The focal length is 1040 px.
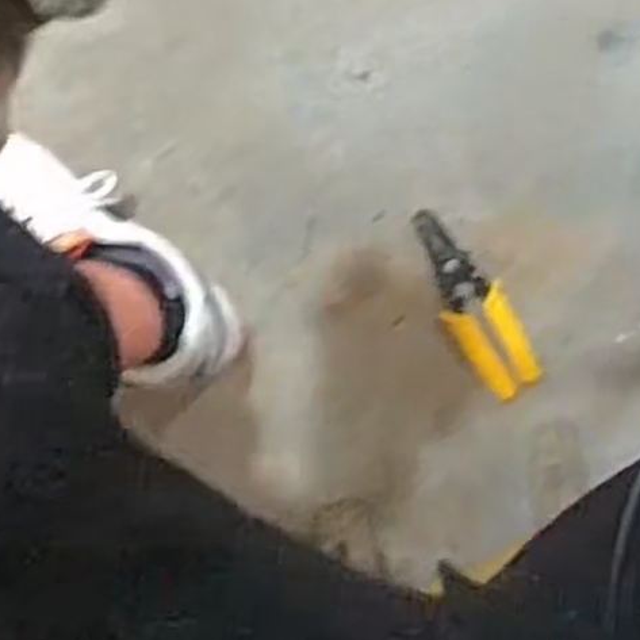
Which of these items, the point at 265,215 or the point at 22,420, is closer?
the point at 22,420

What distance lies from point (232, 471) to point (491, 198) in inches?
11.75

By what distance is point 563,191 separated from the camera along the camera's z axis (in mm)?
804

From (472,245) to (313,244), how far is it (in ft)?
0.412

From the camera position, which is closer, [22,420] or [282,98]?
[22,420]

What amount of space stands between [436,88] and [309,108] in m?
0.100

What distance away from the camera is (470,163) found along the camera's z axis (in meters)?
0.805

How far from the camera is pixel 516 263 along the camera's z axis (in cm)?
81.4

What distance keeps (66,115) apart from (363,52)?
22.9 cm

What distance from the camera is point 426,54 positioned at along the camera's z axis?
79.0 cm

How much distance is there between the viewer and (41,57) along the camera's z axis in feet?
2.659

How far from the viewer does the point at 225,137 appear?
80.3 centimetres

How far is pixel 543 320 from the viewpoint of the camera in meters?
0.820

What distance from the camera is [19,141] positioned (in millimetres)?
786

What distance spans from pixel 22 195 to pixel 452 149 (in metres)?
0.313

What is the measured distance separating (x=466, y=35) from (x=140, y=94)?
252mm

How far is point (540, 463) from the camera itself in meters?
0.827

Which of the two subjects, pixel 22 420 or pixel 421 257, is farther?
pixel 421 257

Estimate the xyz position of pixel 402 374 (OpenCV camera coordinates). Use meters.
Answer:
(0.067, 0.043, 0.838)

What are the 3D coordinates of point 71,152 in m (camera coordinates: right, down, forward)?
(-0.186, -0.129, 0.822)

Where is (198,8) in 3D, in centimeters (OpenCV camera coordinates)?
(-8.8, -22.9, 77.2)
